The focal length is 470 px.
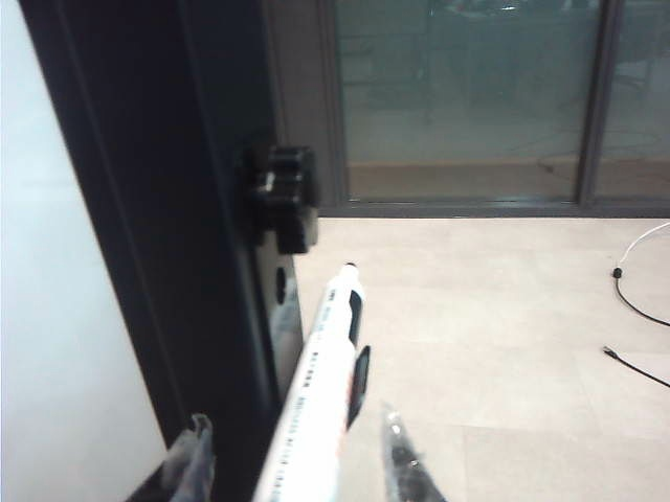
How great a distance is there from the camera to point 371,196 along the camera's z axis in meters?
2.141

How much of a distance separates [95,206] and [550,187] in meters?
2.185

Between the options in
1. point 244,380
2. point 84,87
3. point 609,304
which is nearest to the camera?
point 84,87

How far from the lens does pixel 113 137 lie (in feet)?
0.252

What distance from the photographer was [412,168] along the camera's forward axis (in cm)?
206.3

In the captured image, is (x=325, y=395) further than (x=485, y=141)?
No

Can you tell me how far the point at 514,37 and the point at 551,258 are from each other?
0.841 metres

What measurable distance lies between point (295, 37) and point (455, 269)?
105.8cm

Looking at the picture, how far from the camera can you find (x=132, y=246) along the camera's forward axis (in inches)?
3.46

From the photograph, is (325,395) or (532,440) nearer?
(325,395)

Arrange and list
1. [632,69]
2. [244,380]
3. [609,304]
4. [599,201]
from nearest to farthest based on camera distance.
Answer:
[244,380], [609,304], [632,69], [599,201]

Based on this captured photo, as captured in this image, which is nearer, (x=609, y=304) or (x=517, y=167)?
(x=609, y=304)

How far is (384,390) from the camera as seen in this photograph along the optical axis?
1.249 meters

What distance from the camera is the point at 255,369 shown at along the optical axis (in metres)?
0.099

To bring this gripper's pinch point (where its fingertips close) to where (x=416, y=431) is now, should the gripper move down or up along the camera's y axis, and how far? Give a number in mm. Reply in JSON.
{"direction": "down", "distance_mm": 392}

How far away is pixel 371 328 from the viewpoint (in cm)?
148.5

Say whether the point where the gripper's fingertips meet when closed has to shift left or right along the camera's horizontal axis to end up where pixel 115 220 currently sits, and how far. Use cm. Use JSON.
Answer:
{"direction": "left", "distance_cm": 3.2}

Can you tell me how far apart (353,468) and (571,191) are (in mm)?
1561

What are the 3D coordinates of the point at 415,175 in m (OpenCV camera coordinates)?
(0.323, -0.325, 2.075)

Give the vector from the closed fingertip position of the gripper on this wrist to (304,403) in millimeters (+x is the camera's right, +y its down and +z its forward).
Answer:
(1, -4, 7)

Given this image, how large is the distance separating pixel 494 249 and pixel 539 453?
97.1 cm

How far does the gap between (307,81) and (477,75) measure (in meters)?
0.665

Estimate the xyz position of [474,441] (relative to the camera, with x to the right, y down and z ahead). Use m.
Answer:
(0.304, 0.437, 1.086)

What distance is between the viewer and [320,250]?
194.5 centimetres

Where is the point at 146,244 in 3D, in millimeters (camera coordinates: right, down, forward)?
(-35, -1, 86)

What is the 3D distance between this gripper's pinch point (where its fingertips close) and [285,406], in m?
0.012

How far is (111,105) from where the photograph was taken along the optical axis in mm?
74
